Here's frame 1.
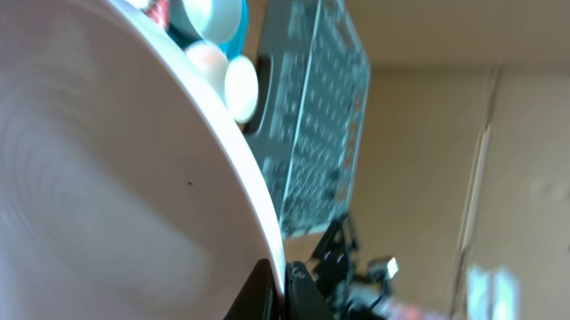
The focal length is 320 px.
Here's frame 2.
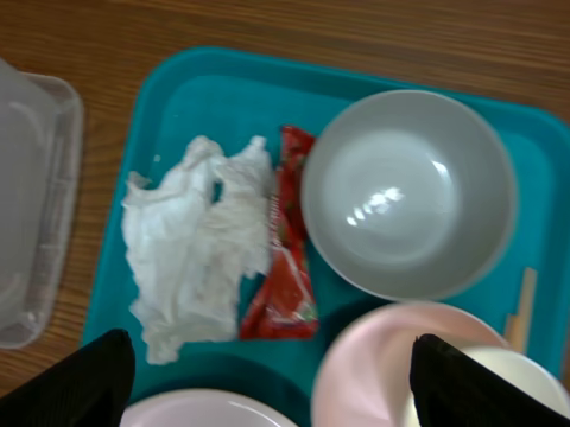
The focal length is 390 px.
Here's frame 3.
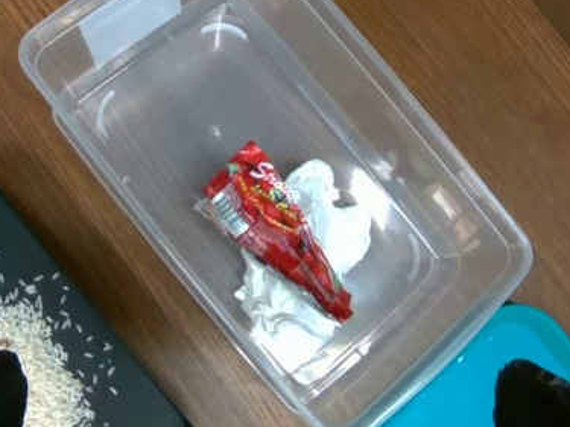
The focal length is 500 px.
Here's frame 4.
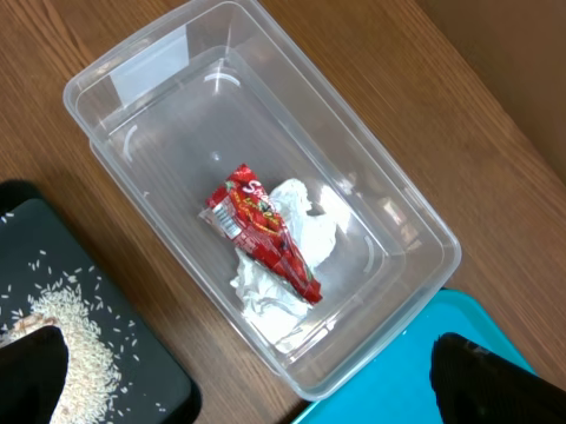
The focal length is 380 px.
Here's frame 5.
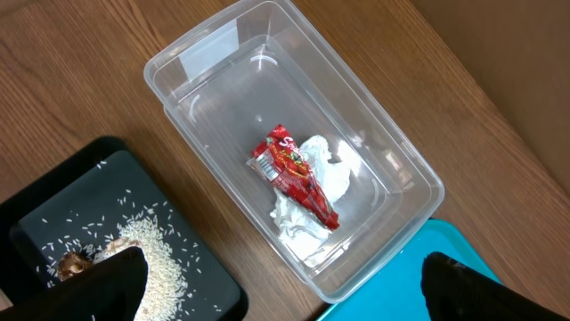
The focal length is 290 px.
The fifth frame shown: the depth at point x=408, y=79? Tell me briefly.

Close to 461 millimetres.

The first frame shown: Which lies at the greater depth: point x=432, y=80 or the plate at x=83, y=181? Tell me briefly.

That would be point x=432, y=80.

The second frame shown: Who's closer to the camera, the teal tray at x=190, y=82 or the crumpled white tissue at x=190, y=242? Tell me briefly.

The crumpled white tissue is closer.

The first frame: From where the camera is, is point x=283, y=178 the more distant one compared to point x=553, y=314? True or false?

False.

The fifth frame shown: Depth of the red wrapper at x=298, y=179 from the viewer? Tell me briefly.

I'd estimate 335 millimetres.

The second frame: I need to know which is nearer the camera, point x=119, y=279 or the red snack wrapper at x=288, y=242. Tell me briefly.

Pretty sure it's the red snack wrapper at x=288, y=242.

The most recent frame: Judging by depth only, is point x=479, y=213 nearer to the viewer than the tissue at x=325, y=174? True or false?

False.

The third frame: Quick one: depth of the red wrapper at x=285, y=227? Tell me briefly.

It's 335 millimetres away.

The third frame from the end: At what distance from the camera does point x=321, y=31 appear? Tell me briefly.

It's 354 millimetres away.

